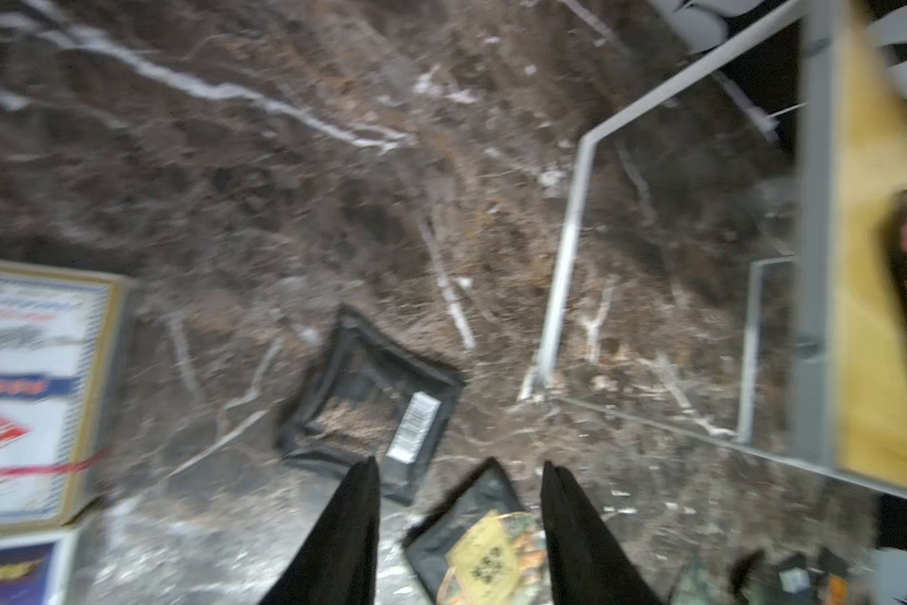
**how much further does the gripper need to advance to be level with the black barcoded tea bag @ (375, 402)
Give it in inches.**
Roughly 3 in

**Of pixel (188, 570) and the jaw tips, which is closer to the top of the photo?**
The jaw tips

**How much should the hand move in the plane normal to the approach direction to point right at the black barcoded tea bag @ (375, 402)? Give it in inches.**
Left 2 in, down 2 in

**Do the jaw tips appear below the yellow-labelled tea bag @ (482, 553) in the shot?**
No

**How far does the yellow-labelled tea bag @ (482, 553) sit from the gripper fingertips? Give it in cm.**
Roughly 17 cm

